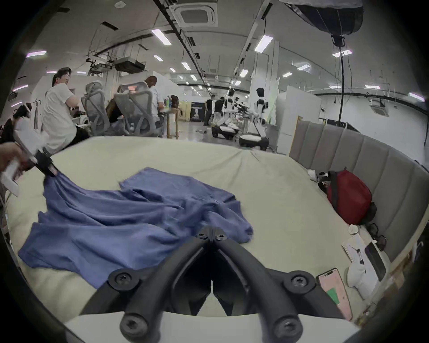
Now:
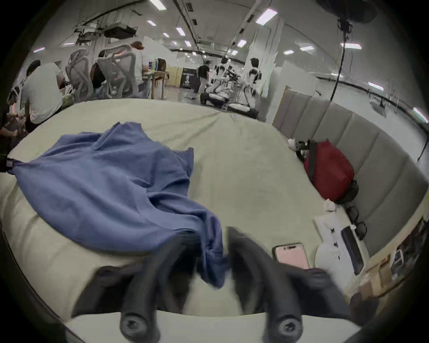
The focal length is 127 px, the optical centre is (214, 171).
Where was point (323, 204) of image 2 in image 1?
[348, 229]
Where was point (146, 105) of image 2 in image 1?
[171, 146]
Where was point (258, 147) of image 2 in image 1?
[286, 186]
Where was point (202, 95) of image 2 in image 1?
[213, 128]
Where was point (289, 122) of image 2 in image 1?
[306, 153]
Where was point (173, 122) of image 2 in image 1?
[205, 167]
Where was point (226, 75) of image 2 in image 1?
[234, 107]
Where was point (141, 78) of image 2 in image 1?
[157, 115]
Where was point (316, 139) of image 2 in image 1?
[335, 169]
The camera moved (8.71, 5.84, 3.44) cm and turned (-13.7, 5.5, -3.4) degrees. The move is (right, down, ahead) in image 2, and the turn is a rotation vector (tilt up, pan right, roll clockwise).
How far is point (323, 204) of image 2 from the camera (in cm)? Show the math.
Same point in image 1: (348, 229)
Lens distortion: too large to triangulate
Depth by eye ~ 30.7 cm
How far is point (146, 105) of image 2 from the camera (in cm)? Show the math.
Same point in image 1: (171, 146)
Lens distortion: too large to triangulate
Depth by eye ~ 67.2 cm
